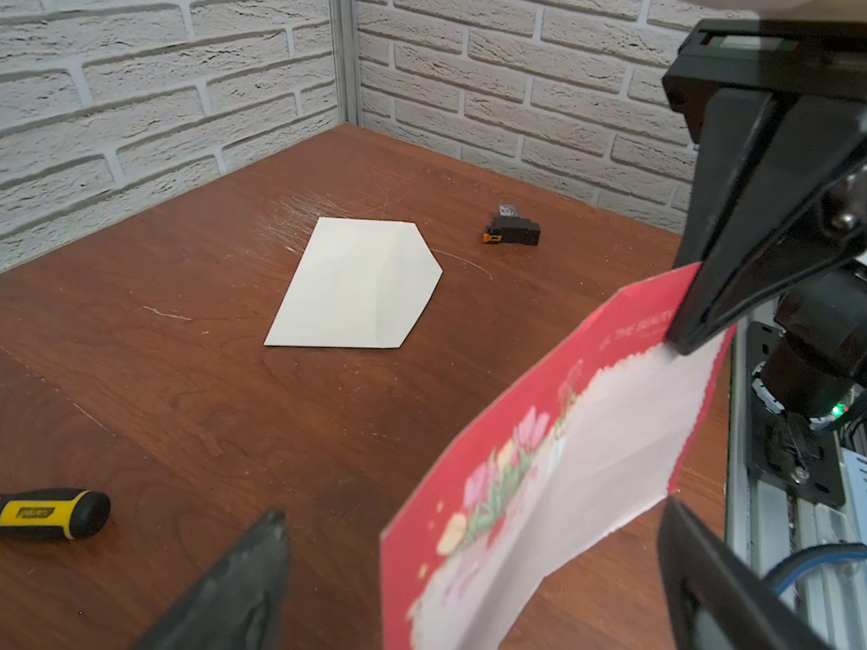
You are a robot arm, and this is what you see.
**Distance between end-effector fingertips and the cream-white paper envelope? Report lengths in inches.**
17.3 in

**How far sideways must you move the gripper to be aligned with the black-and-yellow stubby screwdriver? Report lengths in inches.**
left 10.2 in

**Project the fingertip-to-black-and-yellow stubby screwdriver vector onto the approach axis: how long is it? Report lengths in inches.**
4.9 in

